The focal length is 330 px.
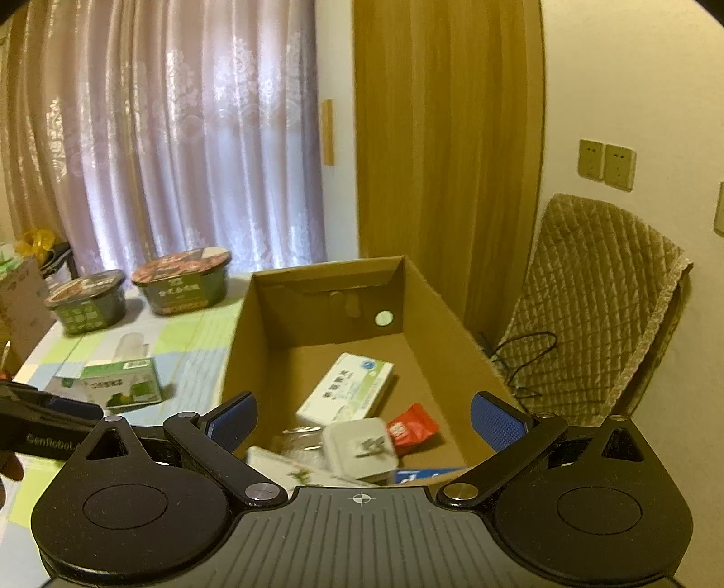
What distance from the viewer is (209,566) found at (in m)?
0.036

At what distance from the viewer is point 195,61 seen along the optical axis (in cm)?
105.7

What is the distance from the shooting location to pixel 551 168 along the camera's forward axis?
0.718 meters

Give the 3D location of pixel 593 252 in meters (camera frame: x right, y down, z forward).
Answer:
(0.494, -0.126, 0.580)

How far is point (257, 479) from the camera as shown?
0.200 ft

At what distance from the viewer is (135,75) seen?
97.6cm

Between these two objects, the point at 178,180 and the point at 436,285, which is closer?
the point at 436,285

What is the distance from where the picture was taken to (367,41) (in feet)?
1.768

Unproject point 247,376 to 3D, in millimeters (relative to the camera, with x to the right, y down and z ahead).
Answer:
(-113, 66, 331)

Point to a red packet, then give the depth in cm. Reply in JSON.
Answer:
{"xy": [412, 428], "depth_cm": 33.1}

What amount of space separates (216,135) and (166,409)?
1.326 metres

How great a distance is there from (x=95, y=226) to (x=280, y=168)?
0.984 m

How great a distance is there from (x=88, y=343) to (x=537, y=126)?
3.779 ft

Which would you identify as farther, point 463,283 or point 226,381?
point 463,283

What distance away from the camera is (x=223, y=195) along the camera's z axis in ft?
4.659

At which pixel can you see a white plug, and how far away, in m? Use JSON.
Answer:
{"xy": [360, 448], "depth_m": 0.286}

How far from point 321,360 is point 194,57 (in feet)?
4.857

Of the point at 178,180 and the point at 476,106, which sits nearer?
the point at 476,106

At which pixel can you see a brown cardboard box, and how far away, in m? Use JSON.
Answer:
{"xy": [326, 317], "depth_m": 0.481}

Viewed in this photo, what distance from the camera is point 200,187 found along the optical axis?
1368mm
